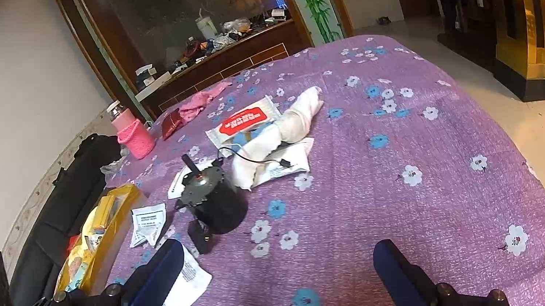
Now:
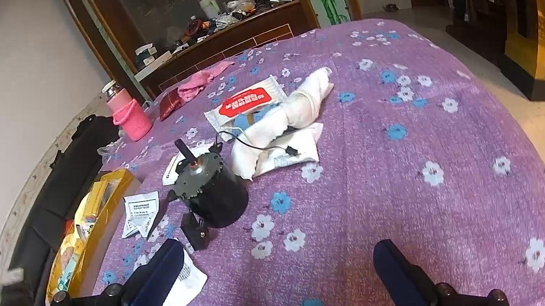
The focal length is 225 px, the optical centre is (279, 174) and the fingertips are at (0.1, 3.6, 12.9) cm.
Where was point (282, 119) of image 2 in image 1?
[277, 135]
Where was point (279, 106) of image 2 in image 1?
[273, 124]
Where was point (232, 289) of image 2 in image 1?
[234, 285]
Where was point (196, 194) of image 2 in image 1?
[201, 202]
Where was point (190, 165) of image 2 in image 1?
[195, 177]
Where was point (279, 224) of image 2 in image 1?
[275, 227]
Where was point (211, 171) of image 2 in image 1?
[214, 181]
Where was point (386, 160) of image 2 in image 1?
[369, 166]
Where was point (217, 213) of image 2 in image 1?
[219, 219]
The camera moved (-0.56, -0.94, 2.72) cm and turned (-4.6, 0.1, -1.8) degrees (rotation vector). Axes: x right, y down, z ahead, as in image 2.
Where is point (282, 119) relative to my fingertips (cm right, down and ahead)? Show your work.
Match in image 1: (277, 135)
Lens distortion: small
Corrected for the turn = (277, 135) rotated by (4.6, -0.1, 1.8) degrees = (278, 116)
Parallax in x = 278 − 282 = -4 px, too small to triangulate
Depth by eye ≈ 23.5 cm
Right of the camera ≈ 0.4 cm
Down from the camera ≈ -5.9 cm
Offset = (right, down, depth) − fingertips = (0.4, -5.9, 23.5) − (0.1, 3.6, 12.9) = (0.3, -9.5, 10.6) cm
Would closing now pinch that exact spot? no
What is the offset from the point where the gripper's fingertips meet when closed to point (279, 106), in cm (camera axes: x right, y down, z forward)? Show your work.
Match in image 1: (273, 124)
Lens distortion: small
Corrected for the turn = (273, 124) rotated by (4.6, -0.1, 1.8) degrees = (274, 104)
Parallax in x = 274 − 279 = -5 px, too small to triangulate
Depth by eye ≈ 24.3 cm
Right of the camera ≈ 0.0 cm
Down from the camera ≈ -7.6 cm
Offset = (right, down, depth) − fingertips = (0.0, -7.6, 24.3) − (0.1, 3.6, 12.9) = (-0.1, -11.2, 11.4) cm
Would closing now pinch that exact spot? no
